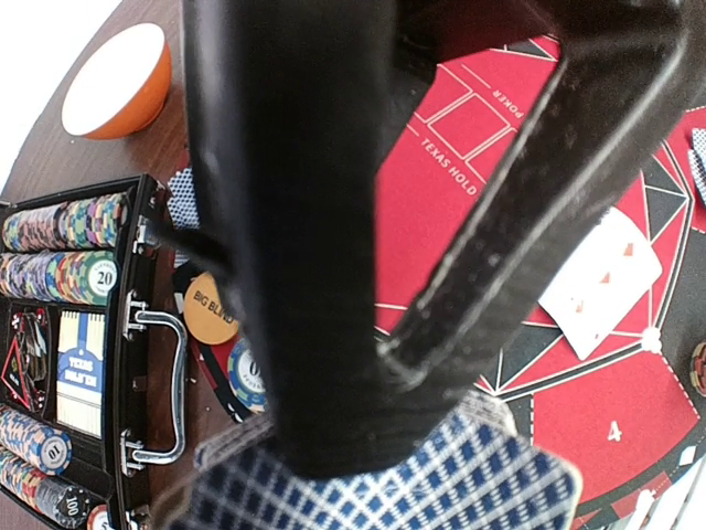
Prompt: please estimate depth for pixel 109,452
I need it in metres. Answer in a sentence.
Response: It's about 0.187 m away.

Prompt: I'd like the distance from the camera to pixel 137,229. I need it in metres. Tell me briefly.
Response: About 0.220 m.

Prompt: what is distance of pixel 54,124 to the camera
I need it in metres. Tell me briefly.
Response: Roughly 0.317 m from the viewpoint.

Prompt: closest to cam between pixel 607,366 and pixel 76,83? Answer in a sentence.
Response: That would be pixel 607,366.

